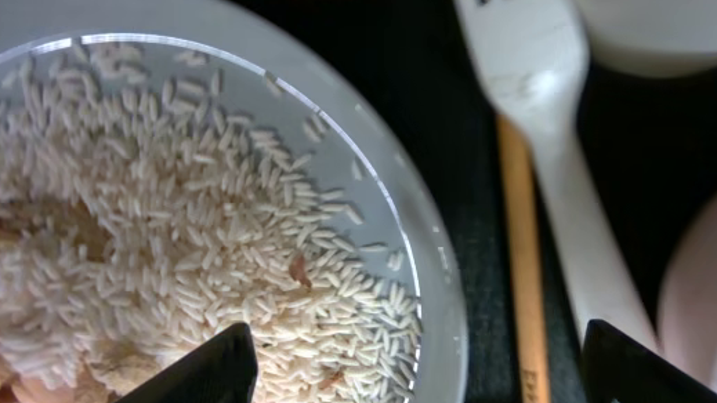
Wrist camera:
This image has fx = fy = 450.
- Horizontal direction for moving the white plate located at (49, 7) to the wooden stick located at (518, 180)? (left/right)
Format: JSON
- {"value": "right"}
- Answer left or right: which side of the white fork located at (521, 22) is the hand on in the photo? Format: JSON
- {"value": "left"}
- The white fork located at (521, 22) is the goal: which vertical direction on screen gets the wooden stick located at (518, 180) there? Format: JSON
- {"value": "up"}
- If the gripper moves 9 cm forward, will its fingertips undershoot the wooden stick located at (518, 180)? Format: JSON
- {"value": false}
